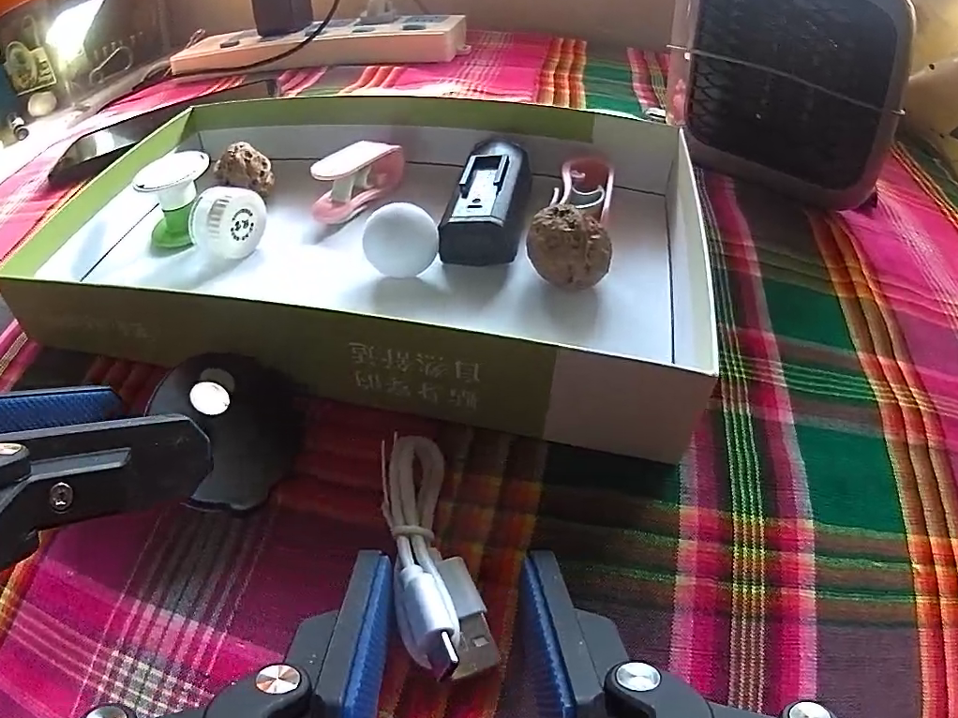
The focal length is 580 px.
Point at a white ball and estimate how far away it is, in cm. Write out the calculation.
Position in the image: (398, 241)
Edge pixels: (362, 240), (438, 240)
Apparent size = 438 - 362 = 76 px
Real size ~ 2.6 cm
Depth = focal length * real size / apparent size = 580 * 2.6 / 76 = 19.8 cm
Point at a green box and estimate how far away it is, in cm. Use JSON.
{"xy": [618, 364], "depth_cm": 12.2}
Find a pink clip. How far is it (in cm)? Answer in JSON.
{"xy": [367, 169], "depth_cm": 21.6}
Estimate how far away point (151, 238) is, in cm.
22.3
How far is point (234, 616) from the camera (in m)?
0.125
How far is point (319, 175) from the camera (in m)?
0.199
